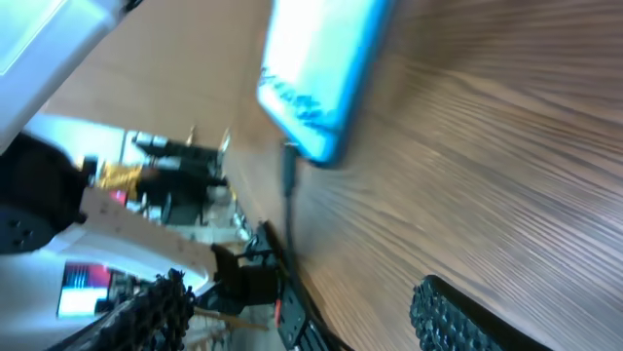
Q: How much extra depth does point (226, 77) have over point (604, 232)?
A: 0.69m
Q: What is the distance between point (546, 206) and point (226, 77), measured point to point?
A: 0.84m
Q: Along the viewing direction, how far away is point (324, 218)?
A: 0.49m
Q: Give the depth of point (61, 190) relative to the camera.
A: 0.29m
